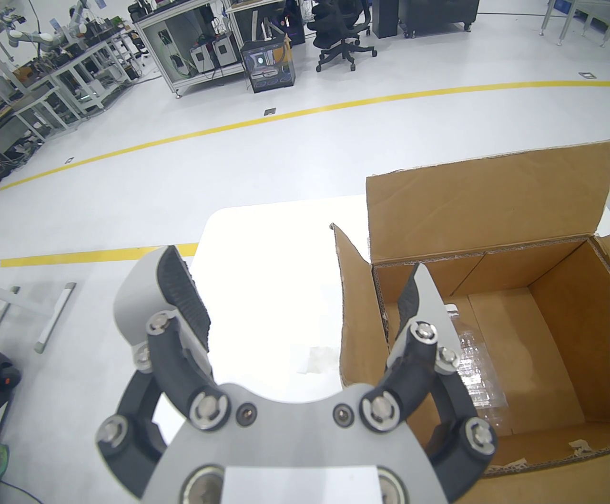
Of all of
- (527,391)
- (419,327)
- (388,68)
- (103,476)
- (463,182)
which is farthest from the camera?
(388,68)

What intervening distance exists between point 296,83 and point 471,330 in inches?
114.72

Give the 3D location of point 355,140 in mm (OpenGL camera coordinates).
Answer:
(450, 875, -1719)

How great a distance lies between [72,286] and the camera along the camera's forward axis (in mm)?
1484

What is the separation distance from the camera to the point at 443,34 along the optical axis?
8.385ft

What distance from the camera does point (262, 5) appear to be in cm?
216.9

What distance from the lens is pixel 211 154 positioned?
78.93 inches

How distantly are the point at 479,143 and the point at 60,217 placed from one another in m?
3.539

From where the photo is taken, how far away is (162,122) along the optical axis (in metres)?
2.611

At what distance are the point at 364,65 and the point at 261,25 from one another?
1.177 m

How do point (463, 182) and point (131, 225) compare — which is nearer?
point (463, 182)

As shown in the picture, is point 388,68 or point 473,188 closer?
point 473,188

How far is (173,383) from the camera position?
0.067m

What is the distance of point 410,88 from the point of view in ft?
6.472

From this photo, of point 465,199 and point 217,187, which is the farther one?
point 217,187

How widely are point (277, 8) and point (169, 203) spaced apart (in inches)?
95.66

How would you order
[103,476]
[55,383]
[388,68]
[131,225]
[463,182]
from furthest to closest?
1. [388,68]
2. [131,225]
3. [55,383]
4. [103,476]
5. [463,182]

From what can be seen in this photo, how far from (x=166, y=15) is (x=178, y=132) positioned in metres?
1.367

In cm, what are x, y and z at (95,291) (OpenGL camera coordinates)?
(-133.0, -24.4, -143.6)

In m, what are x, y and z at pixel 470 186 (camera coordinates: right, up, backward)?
(0.202, 0.078, -0.255)

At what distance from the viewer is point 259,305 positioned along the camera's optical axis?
1.618ft

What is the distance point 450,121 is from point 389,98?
59.2cm

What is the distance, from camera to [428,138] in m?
1.583
